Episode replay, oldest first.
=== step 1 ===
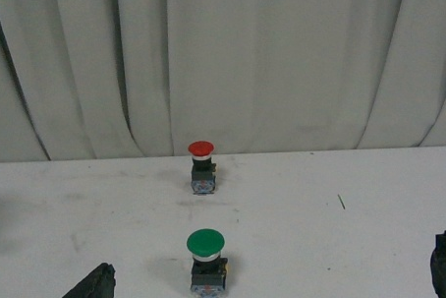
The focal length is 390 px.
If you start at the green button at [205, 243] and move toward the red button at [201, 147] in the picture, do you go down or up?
Up
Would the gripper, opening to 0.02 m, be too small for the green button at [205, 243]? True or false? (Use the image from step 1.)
True
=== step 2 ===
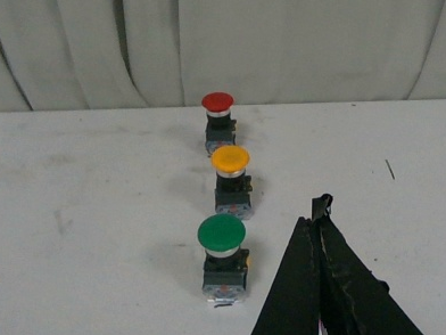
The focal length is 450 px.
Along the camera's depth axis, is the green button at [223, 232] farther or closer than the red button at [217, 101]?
Closer
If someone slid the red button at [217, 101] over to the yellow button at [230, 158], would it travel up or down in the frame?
Down
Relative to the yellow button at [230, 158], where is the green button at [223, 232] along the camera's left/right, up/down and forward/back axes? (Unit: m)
0.001 m to the left; 0.053 m down; 0.081 m back
